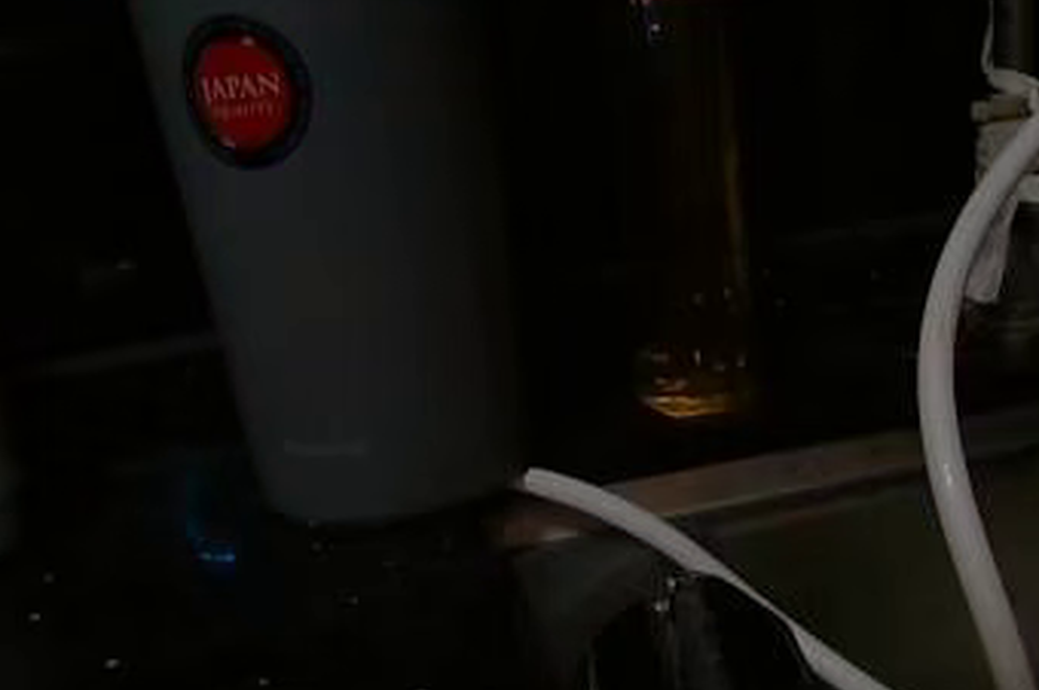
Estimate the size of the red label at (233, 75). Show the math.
True size: about 4.0 cm
Opposite edges: (208, 37), (279, 144)
Size in pixels = sqrt((279 - 208)^2 + (144 - 37)^2) = 128 px
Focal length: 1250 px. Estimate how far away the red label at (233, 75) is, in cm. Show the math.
Depth = focal length * true size / size in pixels = 1250 * 4.0 / 128 = 39.1 cm
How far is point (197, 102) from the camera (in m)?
0.406
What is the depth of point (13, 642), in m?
0.406
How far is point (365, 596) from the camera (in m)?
0.409
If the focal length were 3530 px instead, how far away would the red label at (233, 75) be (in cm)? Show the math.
Depth = focal length * true size / size in pixels = 3530 * 4.0 / 128 = 110.3 cm
